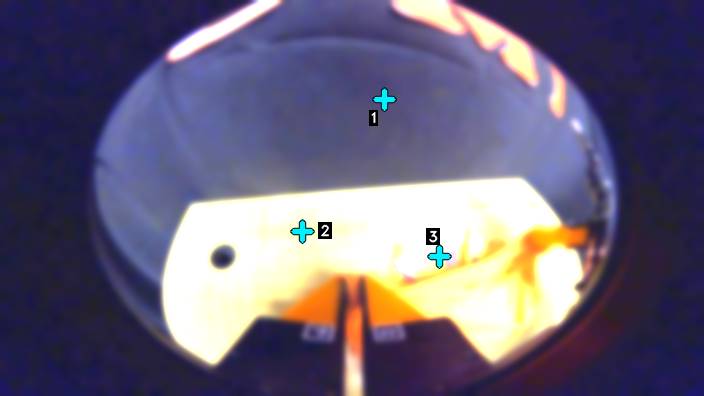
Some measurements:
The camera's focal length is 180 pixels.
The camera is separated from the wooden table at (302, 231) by 28.1 centimeters.
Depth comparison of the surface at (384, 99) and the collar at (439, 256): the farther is the collar at (439, 256).
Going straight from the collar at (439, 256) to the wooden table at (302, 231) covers 22.9 centimeters.
